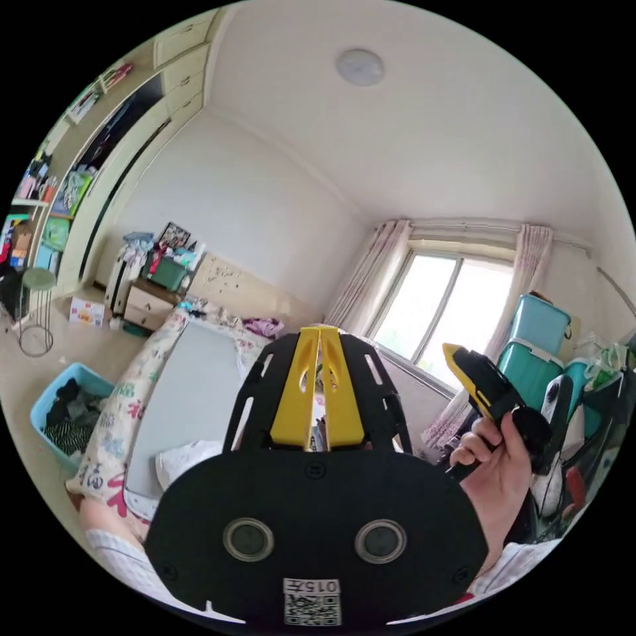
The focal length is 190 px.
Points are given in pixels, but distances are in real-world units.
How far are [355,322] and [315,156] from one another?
8.160 ft

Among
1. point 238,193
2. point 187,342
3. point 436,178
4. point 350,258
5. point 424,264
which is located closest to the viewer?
point 187,342

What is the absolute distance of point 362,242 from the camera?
3.266 meters

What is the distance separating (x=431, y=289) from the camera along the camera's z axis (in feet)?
7.281

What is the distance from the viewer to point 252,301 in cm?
258.8

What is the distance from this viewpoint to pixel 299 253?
2.786m

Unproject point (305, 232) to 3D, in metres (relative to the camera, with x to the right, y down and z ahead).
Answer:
(-0.236, -1.431, 2.703)

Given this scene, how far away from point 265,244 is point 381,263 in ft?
5.646

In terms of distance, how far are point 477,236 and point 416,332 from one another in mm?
1476

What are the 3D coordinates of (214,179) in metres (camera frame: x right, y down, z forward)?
(-1.427, -1.937, 1.807)

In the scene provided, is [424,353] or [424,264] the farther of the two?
[424,264]

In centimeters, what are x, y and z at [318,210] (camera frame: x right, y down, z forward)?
(-2.9, -182.1, 266.9)

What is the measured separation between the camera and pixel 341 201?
9.143ft

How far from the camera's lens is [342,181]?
2.367m

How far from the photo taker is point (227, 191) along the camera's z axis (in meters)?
1.960

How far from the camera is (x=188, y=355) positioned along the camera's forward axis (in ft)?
3.400

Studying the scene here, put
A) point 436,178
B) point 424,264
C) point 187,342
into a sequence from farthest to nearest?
point 424,264 → point 436,178 → point 187,342

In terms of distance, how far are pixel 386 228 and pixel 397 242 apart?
0.434 metres

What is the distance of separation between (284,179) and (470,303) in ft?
9.888

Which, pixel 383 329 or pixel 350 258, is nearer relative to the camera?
pixel 383 329

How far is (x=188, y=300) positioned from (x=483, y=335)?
3.309 meters

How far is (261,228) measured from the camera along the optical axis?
7.803ft
